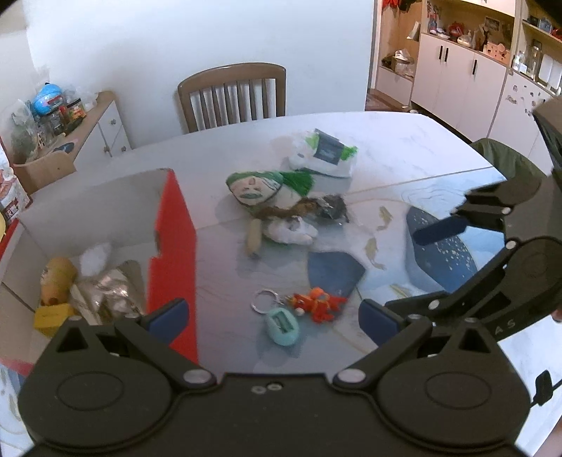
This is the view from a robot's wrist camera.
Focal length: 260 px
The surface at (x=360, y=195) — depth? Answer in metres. 0.356 metres.
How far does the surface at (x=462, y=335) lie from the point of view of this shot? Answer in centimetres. 6.8 centimetres.
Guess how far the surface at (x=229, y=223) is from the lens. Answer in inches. 13.0 inches.
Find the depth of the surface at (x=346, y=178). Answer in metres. 0.381 metres.
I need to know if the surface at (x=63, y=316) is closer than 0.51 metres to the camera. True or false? True.
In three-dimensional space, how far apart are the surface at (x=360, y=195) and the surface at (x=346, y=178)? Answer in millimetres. 42 millimetres.
